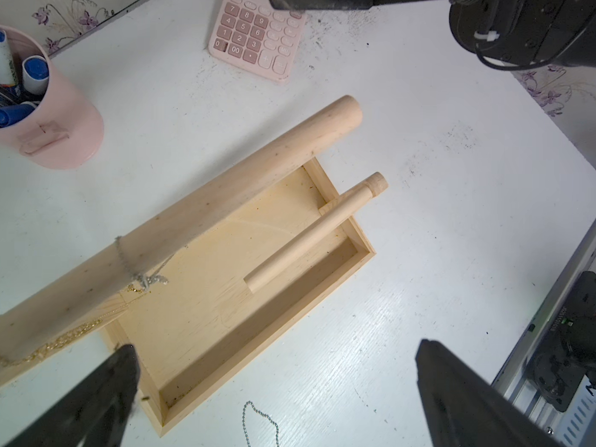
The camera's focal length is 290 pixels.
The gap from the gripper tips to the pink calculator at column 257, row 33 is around 408 mm.
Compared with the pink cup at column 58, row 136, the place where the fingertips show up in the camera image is lower.
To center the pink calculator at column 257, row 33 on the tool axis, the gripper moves 34 mm left and 95 mm up.
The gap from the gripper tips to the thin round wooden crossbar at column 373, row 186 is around 184 mm.
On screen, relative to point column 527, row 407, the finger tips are higher.
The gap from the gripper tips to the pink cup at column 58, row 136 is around 305 mm.
